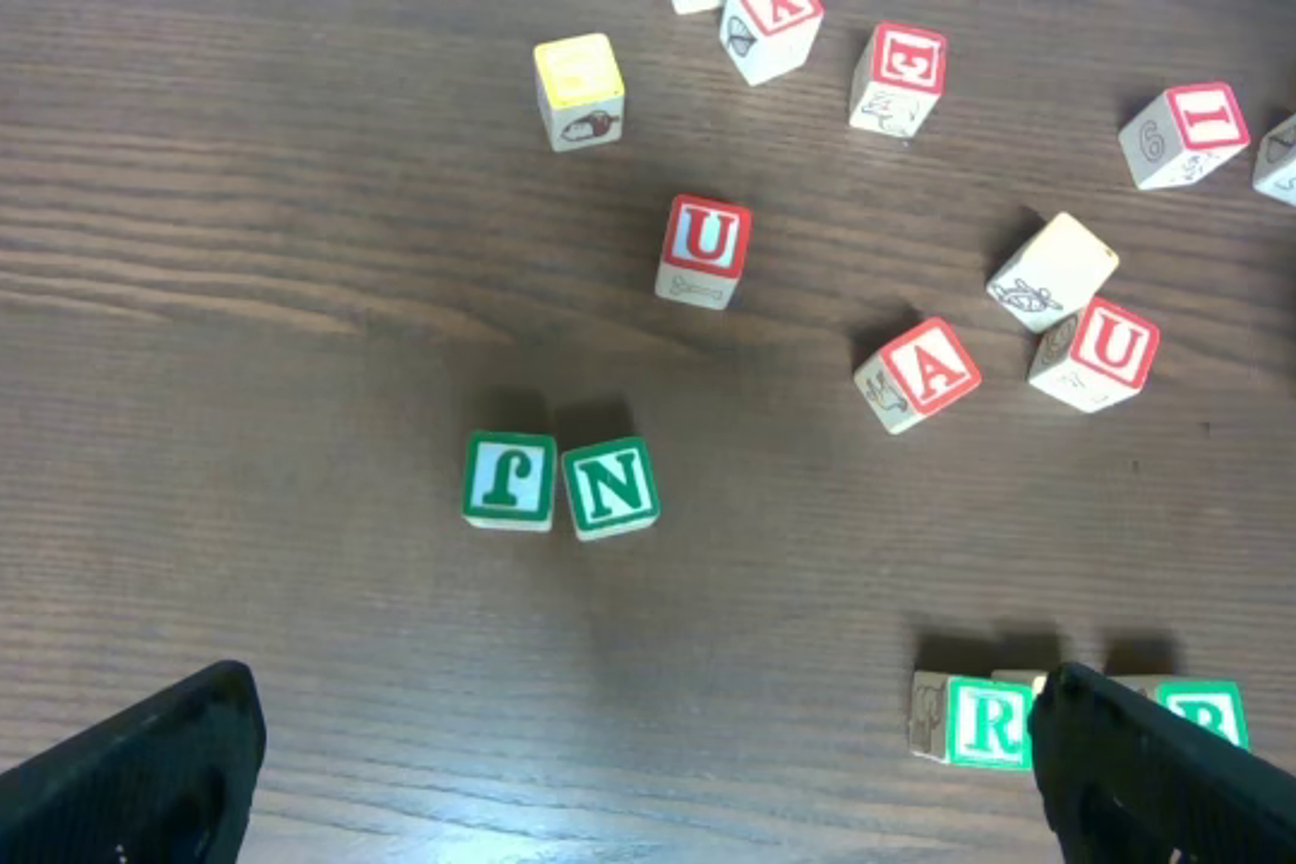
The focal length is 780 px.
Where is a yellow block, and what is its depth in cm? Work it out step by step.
Pixel: (577, 63)
Edges: (544, 78), (614, 63)
Apparent size = √((614 - 544)² + (78 - 63)²) = 72 px
True size ≈ 2.8 cm
Depth = focal length · true size / apparent size = 780 · 2.8 / 72 = 30.3 cm
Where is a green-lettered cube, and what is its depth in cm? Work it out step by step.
Pixel: (507, 476)
Edges: (506, 529), (512, 436)
Apparent size = √((512 - 506)² + (529 - 436)²) = 93 px
True size ≈ 3.2 cm
Depth = focal length · true size / apparent size = 780 · 3.2 / 93 = 26.8 cm
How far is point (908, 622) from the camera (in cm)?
29.6
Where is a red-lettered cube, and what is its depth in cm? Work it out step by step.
Pixel: (918, 373)
Edges: (872, 405), (960, 347)
Apparent size = √((960 - 872)² + (405 - 347)²) = 105 px
True size ≈ 3.8 cm
Depth = focal length · true size / apparent size = 780 · 3.8 / 105 = 28.2 cm
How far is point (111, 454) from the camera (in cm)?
28.9
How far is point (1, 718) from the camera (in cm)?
26.6
